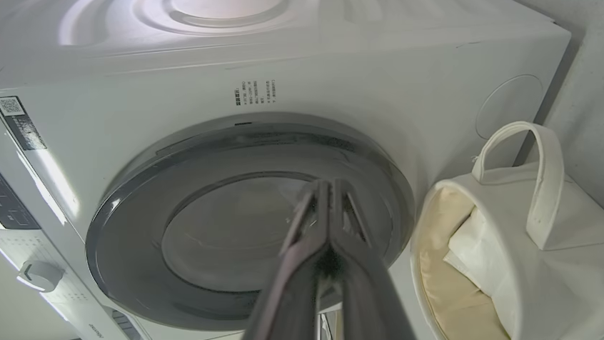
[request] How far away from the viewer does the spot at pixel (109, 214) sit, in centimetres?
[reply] 38.5 centimetres
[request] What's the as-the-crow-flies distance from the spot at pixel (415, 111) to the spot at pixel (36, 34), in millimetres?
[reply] 435 millimetres
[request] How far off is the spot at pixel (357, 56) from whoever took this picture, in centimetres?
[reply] 34.2 centimetres
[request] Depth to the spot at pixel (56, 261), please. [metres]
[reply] 0.478 metres
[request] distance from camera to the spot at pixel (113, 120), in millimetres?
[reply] 345 millimetres
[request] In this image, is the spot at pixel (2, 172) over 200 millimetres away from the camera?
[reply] Yes
